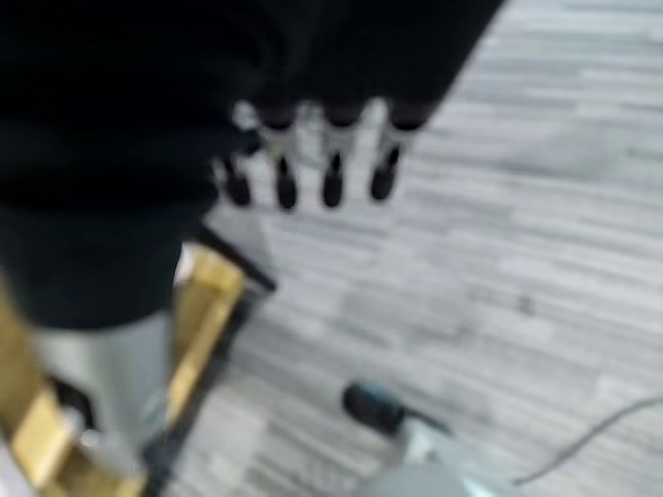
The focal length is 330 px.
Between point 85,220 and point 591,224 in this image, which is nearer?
point 85,220

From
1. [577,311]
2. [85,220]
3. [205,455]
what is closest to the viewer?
[85,220]

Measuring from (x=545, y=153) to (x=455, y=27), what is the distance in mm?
789

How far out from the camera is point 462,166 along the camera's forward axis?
74.8cm

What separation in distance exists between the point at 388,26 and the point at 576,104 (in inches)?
35.74

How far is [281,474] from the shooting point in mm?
600

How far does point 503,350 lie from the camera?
573 millimetres

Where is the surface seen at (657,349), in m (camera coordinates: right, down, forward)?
(0.537, 0.134, 0.508)

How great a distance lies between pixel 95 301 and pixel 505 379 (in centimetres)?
62.9

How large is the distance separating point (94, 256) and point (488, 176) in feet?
2.60

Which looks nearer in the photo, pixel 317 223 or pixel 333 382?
pixel 333 382

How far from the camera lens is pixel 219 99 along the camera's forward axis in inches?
2.64

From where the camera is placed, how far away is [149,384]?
12.6 centimetres

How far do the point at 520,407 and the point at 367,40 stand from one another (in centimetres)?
62.5

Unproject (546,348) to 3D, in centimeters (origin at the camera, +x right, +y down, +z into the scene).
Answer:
(39.0, 14.3, 55.6)

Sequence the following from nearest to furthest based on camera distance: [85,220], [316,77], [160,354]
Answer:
1. [85,220]
2. [316,77]
3. [160,354]

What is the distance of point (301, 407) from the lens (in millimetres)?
636

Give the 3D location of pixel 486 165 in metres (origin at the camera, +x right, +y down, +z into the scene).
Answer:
(0.379, -0.220, 0.730)

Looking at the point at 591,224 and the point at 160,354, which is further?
the point at 591,224

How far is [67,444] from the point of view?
0.43 metres

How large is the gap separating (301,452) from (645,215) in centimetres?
76.1

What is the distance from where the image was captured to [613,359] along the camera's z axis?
521 mm

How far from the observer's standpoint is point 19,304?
0.290 feet
